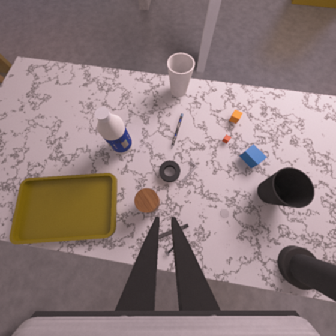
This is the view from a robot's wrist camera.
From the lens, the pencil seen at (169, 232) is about 39.7 cm away.
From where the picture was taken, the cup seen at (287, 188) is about 40.8 cm away.
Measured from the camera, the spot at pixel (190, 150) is 47.0 cm away.
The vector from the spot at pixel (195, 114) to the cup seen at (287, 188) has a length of 33.3 cm.
